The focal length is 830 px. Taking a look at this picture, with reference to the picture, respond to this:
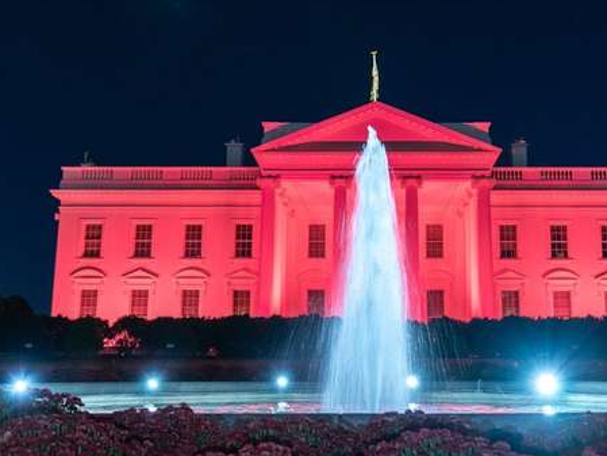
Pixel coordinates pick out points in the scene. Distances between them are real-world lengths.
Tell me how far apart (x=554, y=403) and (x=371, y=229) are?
6.25 meters

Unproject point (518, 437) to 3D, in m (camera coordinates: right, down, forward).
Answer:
(2.02, 1.96, 7.72)

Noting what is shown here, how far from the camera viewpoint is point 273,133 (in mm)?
40407

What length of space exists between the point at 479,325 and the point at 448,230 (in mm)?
12109

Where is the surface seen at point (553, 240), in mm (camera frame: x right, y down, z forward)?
(12515, 626, 40692)

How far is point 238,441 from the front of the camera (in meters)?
7.62

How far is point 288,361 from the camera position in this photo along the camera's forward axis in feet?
83.1

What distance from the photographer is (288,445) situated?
290 inches

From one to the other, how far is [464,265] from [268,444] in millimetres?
33148

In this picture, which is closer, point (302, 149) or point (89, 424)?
point (89, 424)

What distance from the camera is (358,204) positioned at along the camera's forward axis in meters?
21.1

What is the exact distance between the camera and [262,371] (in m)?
22.3

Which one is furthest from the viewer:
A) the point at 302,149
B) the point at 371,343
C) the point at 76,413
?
the point at 302,149

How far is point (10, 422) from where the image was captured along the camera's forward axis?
7640 mm

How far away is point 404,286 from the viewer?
33.0 meters

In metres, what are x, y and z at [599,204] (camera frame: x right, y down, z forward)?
(14.85, -1.13, 40.55)

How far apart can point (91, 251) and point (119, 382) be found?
23130 millimetres

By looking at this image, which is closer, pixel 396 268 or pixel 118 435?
pixel 118 435

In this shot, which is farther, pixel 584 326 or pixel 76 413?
pixel 584 326

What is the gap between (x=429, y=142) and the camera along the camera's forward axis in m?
37.3

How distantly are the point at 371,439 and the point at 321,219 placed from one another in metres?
33.8

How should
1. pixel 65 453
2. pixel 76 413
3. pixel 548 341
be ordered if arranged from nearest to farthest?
pixel 65 453 < pixel 76 413 < pixel 548 341

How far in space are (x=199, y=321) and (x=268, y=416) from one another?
21810 millimetres
